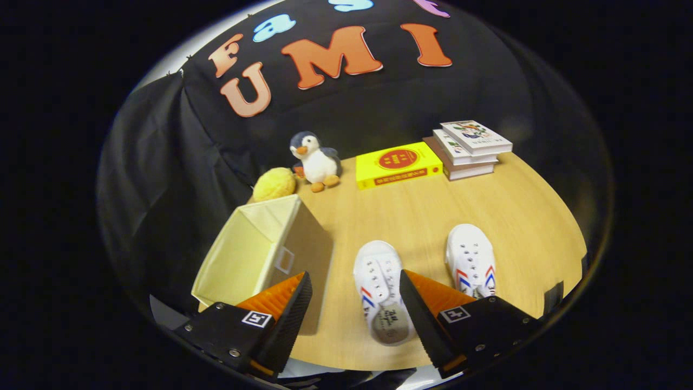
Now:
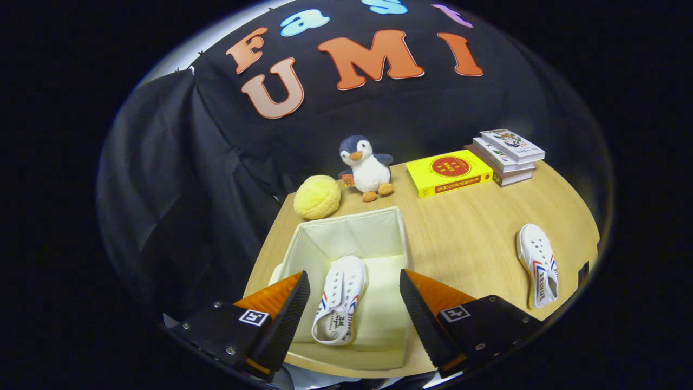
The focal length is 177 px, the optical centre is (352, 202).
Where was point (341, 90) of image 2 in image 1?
[302, 89]
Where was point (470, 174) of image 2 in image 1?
[415, 166]
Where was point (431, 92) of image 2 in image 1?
[391, 85]
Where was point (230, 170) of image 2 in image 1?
[212, 163]
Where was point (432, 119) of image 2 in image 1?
[393, 112]
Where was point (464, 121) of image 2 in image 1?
[430, 113]
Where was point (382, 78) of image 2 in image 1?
[339, 75]
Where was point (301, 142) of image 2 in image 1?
[271, 137]
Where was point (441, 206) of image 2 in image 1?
[377, 198]
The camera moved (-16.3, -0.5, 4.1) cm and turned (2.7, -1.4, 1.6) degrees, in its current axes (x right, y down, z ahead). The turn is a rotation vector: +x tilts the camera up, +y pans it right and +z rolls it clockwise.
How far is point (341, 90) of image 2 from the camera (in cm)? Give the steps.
Match in image 1: (302, 89)
Lens distortion: too large to triangulate
Depth ~ 57.9 cm
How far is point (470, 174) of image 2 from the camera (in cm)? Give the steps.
Match in image 1: (415, 166)
Lens distortion: too large to triangulate
Depth ~ 44.9 cm
